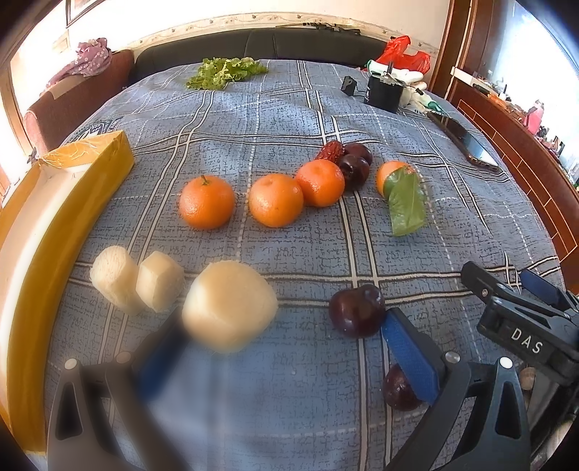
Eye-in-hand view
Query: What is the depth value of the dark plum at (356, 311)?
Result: 3.9 inches
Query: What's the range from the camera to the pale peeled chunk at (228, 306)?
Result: 3.3 inches
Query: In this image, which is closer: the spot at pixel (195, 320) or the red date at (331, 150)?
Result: The spot at pixel (195, 320)
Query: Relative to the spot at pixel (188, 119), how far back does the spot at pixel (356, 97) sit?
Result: 3.0 inches
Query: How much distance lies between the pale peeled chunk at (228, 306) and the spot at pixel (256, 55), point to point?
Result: 56.7 inches
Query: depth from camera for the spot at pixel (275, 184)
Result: 5.2 inches
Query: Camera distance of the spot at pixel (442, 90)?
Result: 37.6 inches
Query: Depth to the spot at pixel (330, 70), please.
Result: 15.2 inches
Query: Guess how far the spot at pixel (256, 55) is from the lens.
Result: 37.6 inches
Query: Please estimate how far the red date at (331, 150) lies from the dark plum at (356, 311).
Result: 5.0 inches
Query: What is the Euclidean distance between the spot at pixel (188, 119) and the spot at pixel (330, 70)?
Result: 14.1 inches
